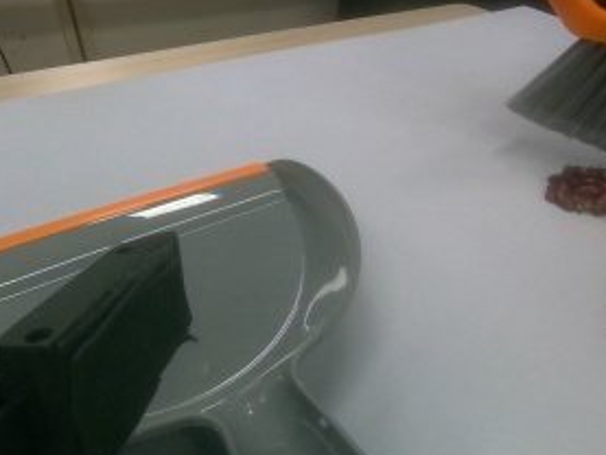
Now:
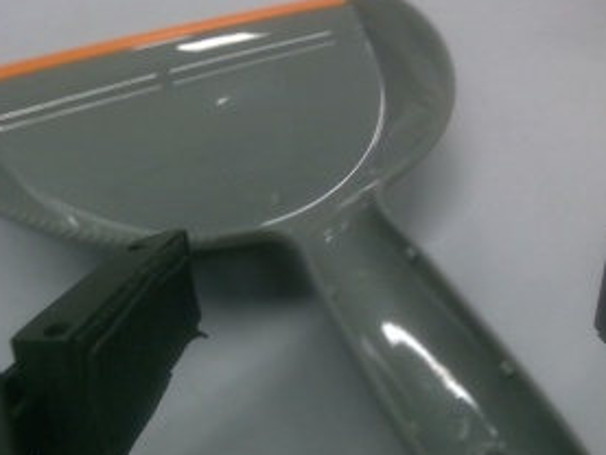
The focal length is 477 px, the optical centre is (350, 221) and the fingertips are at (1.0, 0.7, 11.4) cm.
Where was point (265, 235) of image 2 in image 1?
[187, 421]
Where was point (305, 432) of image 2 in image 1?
out of view
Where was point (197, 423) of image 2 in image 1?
out of view
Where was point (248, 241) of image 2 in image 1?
[171, 429]
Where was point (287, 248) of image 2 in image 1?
[210, 429]
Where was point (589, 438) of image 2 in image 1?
out of view
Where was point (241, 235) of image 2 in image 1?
[165, 425]
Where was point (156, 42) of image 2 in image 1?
[110, 216]
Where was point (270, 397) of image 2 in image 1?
out of view
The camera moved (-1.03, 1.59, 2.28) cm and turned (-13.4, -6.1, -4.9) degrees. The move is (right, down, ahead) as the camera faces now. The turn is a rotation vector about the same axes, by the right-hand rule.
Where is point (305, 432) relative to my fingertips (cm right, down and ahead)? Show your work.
In image 1: out of view, so can't triangulate
Depth by eye ≈ 12.3 cm
Right of the camera = (x − centre x) × depth ÷ focal length = (305 − 350) × 12.3 ÷ 477 = -1.2 cm
Down from the camera = (y − centre y) × depth ÷ focal length = (432 − 221) × 12.3 ÷ 477 = 5.4 cm
Offset = (right, down, depth) − fingertips = (-1.2, 5.4, 12.3) − (1.0, 0.7, 11.4) = (-2.2, 4.7, 0.9) cm
Between the fingers? no
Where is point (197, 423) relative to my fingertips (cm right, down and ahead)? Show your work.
In image 1: out of view, so can't triangulate
Depth by eye ≈ 12.2 cm
Right of the camera = (x − centre x) × depth ÷ focal length = (197 − 350) × 12.2 ÷ 477 = -3.9 cm
Down from the camera = (y − centre y) × depth ÷ focal length = (423 − 221) × 12.2 ÷ 477 = 5.2 cm
Offset = (right, down, depth) − fingertips = (-3.9, 5.2, 12.2) − (1.0, 0.7, 11.4) = (-4.9, 4.5, 0.8) cm
Between the fingers? no
